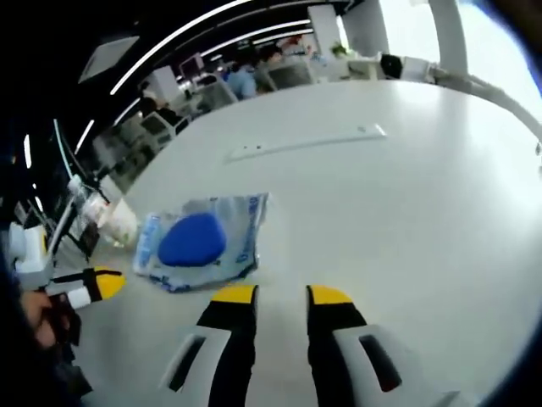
I need to know: is the surface at (262, 128) over 700mm from the camera?
1: Yes
2: No
Answer:
2: No
What's the camera's distance to the surface at (213, 272)?
1: 313mm
2: 160mm
Answer:
2: 160mm
Could you check if the surface at (276, 62) is closer to the camera than 2000mm?
1: Yes
2: No
Answer:
1: Yes
If you measured straight from the surface at (185, 98) to the surface at (276, 62) with a ruler, what would you get?
1: 4348mm
2: 2159mm
Answer:
1: 4348mm
Tell me which of the surface at (185, 98) and the surface at (406, 282) is more distant from the lens.
1: the surface at (185, 98)
2: the surface at (406, 282)
Answer:
1: the surface at (185, 98)
